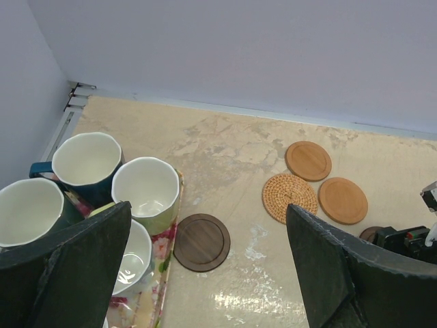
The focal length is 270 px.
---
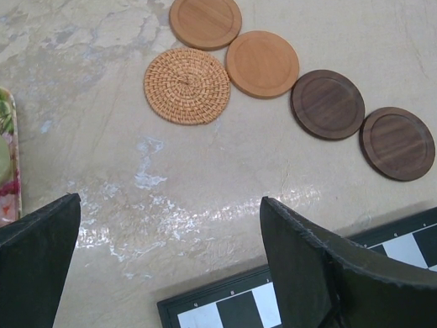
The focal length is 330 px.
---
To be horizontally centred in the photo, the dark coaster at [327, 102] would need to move left.
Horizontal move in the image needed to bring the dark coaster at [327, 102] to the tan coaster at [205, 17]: left.
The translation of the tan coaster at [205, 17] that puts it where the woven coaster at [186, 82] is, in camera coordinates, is 2cm to the left, 9cm down and 3cm back.
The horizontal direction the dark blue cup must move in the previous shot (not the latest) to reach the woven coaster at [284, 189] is right.
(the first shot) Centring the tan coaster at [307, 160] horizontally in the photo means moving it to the left.
